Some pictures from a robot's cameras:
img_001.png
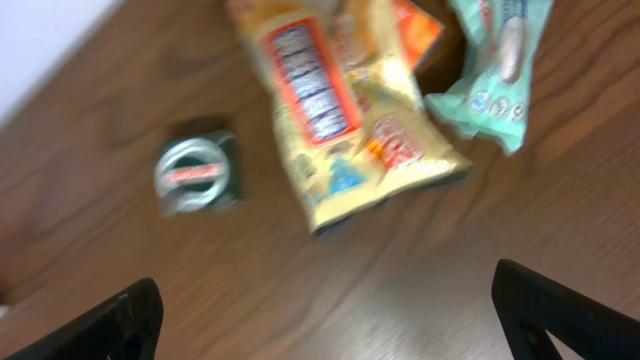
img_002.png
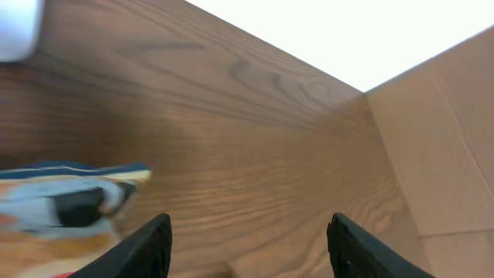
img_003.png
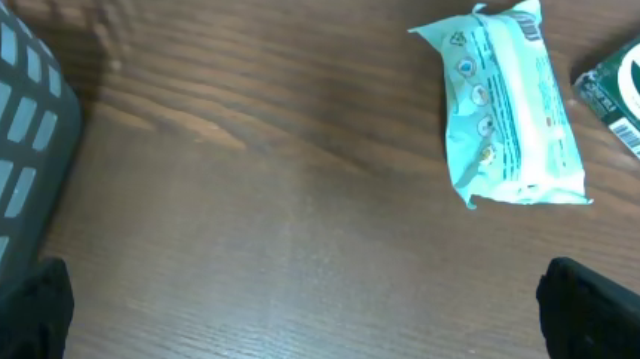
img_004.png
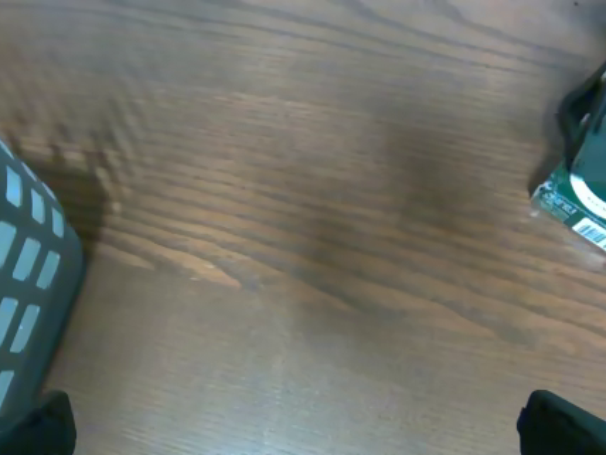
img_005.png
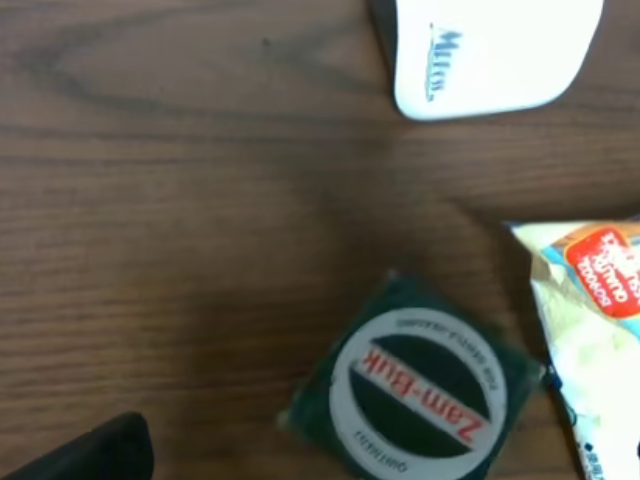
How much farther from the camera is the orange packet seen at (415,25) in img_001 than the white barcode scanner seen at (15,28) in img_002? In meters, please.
0.100 m.
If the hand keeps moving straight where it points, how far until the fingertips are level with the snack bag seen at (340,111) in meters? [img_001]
0.159 m.
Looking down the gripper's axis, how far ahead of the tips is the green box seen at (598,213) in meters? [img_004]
0.183 m.
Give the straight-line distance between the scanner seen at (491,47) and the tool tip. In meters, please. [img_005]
0.168 m.
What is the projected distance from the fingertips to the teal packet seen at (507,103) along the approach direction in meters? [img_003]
0.163 m.
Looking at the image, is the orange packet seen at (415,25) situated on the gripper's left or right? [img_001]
Right.
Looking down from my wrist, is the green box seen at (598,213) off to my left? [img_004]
No.
